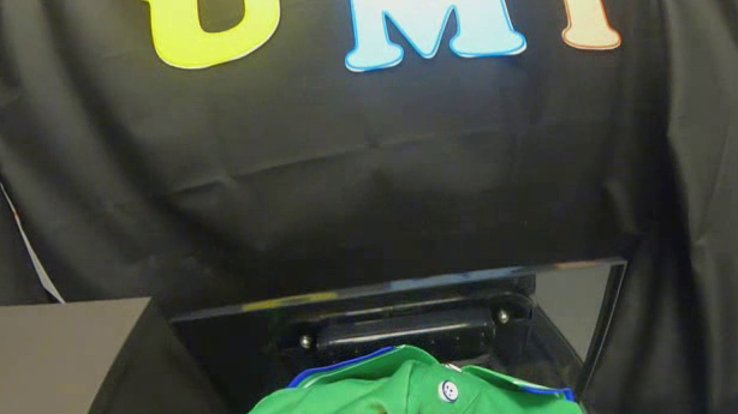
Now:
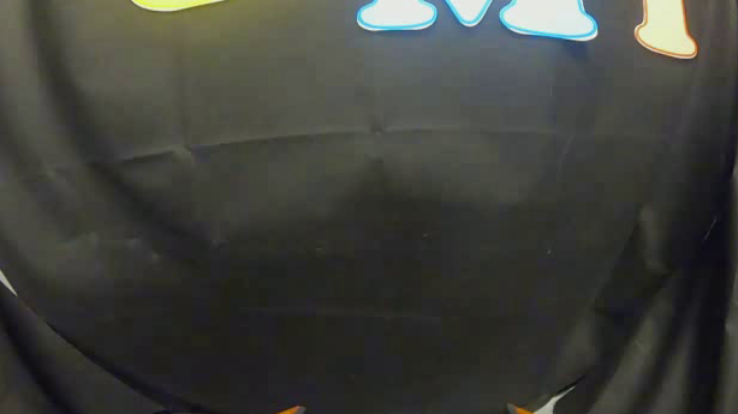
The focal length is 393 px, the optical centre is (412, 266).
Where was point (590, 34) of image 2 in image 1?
[522, 47]
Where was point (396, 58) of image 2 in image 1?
[379, 89]
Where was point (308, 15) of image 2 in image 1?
[308, 63]
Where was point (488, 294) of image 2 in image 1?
[486, 266]
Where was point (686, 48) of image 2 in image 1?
[610, 39]
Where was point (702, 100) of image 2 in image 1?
[638, 78]
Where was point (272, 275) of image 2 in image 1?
[309, 269]
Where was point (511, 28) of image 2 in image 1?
[460, 54]
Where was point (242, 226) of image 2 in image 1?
[281, 232]
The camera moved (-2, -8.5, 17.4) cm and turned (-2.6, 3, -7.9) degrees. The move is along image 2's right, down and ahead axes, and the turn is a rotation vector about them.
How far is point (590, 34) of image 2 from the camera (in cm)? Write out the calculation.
Match in image 1: (522, 47)
Lens distortion: too large to triangulate
Estimated depth ≈ 47.0 cm
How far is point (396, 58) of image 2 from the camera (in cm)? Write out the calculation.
Match in image 1: (379, 89)
Lens distortion: too large to triangulate
Estimated depth ≈ 49.0 cm
